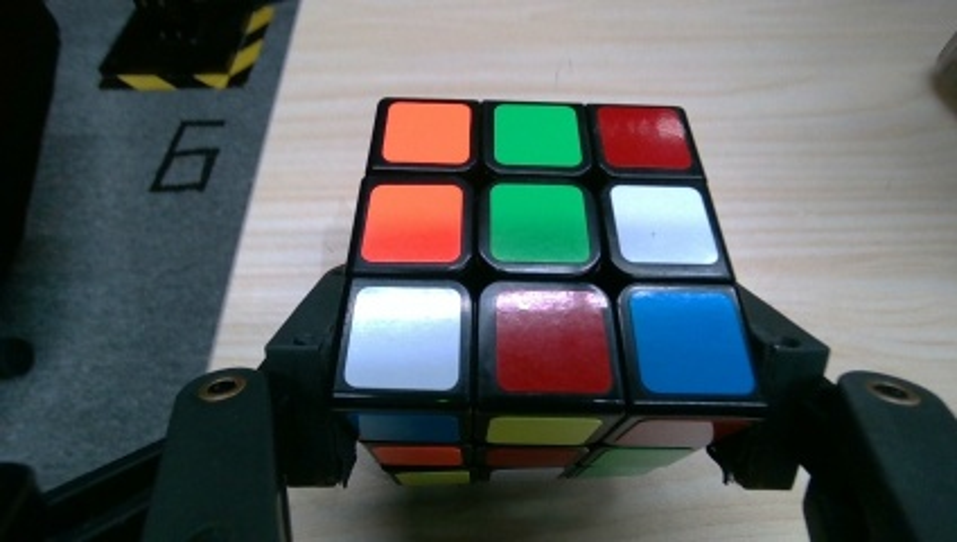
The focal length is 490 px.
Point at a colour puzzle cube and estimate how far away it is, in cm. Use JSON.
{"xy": [542, 362], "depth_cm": 6.4}
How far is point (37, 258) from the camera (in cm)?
91.5
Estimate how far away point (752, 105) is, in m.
0.187
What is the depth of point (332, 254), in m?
0.149
